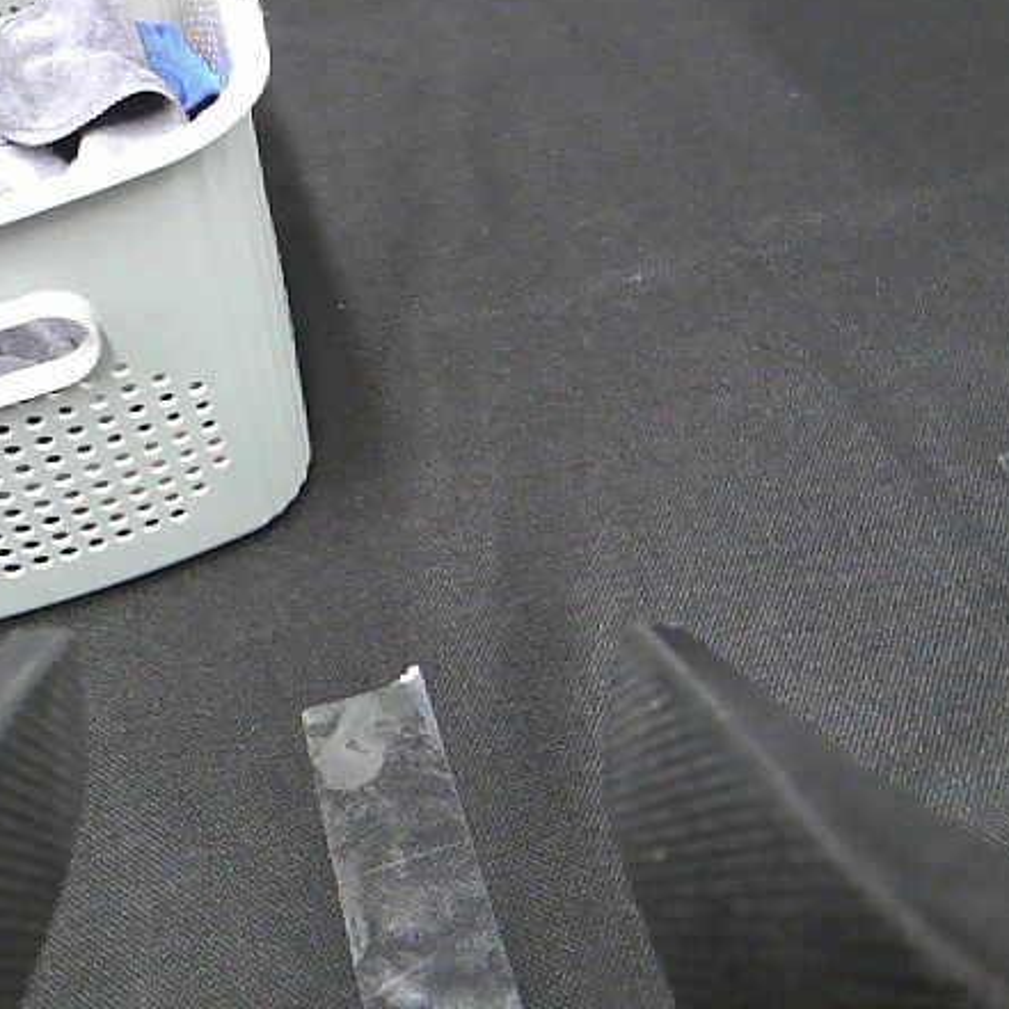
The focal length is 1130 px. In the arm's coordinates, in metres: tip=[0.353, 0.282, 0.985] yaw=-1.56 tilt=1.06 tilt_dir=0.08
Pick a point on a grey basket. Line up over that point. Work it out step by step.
Grey basket: pixel (72, 369)
Spot straight below the gripper: below the image
Error right in the image ≈ -0.093 m
Error up in the image ≈ 0.171 m
Image right, in the arm's axes = (cos(yaw), sin(yaw)) = (cos(-1.56), sin(-1.56)) = (0.011, -1.000)
Image up, in the arm's axes = (-sin(yaw), cos(yaw)) = (1.000, 0.011)
Move = error right · image right + error up · image up = -0.093 · (0.011, -1.000) + 0.171 · (1.000, 0.011) = (0.170, 0.095) m
Goal = tip + move = (0.353, 0.282) + (0.170, 0.095) = (0.523, 0.377) m
Length of the move = √(0.170² + 0.095²) = 0.195 m
Lined up to begin with (within 0.02 m)? 0.195 ≥ 0.02, so no
